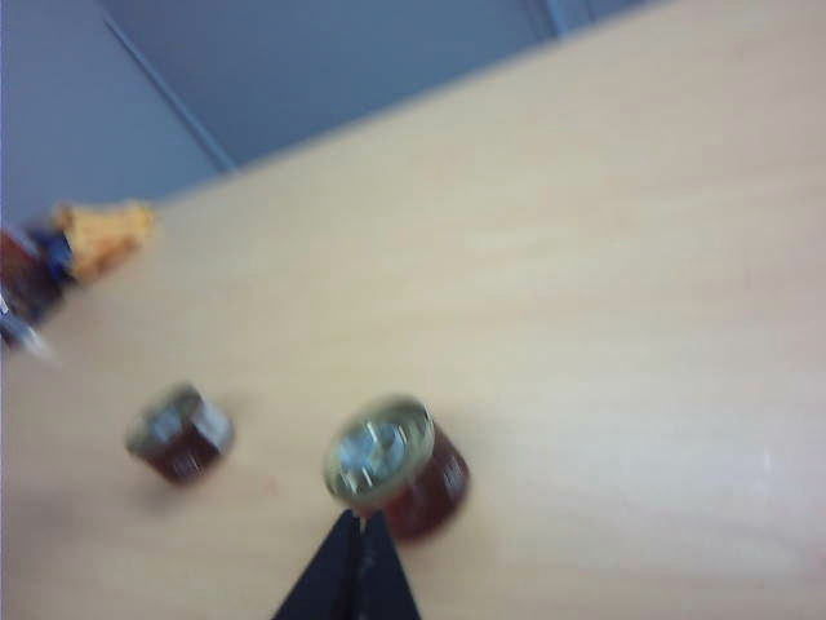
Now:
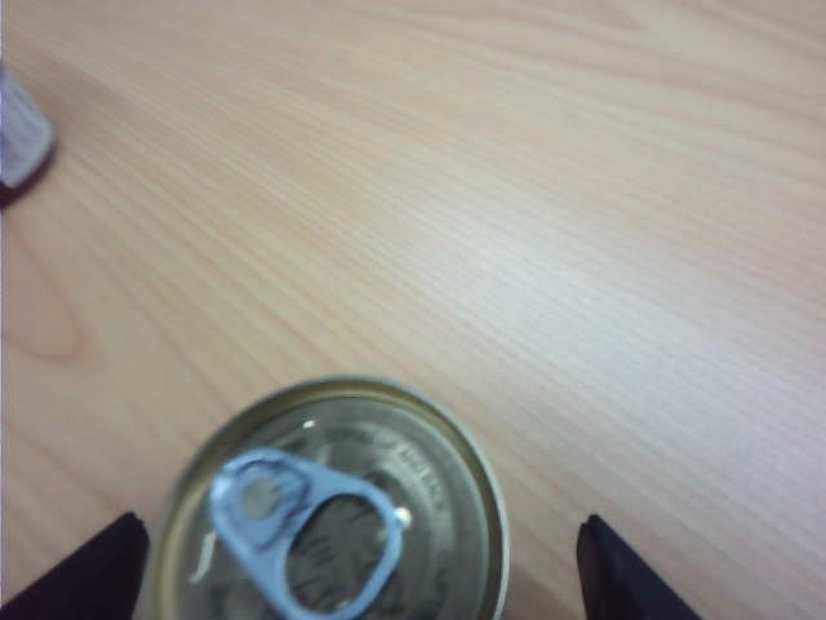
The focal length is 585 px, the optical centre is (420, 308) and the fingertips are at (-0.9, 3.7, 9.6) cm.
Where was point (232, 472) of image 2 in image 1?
[343, 442]
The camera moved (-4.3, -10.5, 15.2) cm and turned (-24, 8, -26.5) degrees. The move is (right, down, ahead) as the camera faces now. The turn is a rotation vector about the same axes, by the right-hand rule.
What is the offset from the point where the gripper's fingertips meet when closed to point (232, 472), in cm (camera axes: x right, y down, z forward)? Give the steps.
Match in image 1: (343, 442)
Lens distortion: small
Corrected for the turn = (343, 442) rotated by (24, -8, 26.5) degrees = (262, 132)
Shift in y = 132 - 472 = -340 px
Pixels from centre = 132 - 308 = -176 px
Depth = (focal length * move down - pixels from centre * move ahead) / shift = (585 * (-10.5) - (-176) * 15.2) / (-340) = (-6142.5 - (-2675.2)) / (-340) = -3467.3 / (-340) = 10.2 cm
Right of the camera = (x - centre x) * depth / focal length = (232 - 420) * 10.2 / 585 = -3.3 cm
Down from the camera = (y - centre y) * depth / focal length = (472 - 308) * 10.2 / 585 = 2.9 cm
From the fingertips = (right, down, depth) - fingertips = (-3.3, 2.9, 10.2) - (-0.9, 3.7, 9.6) = (-2.4, -0.8, 0.6) cm
If I closed now, would that point be between the fingertips? maybe
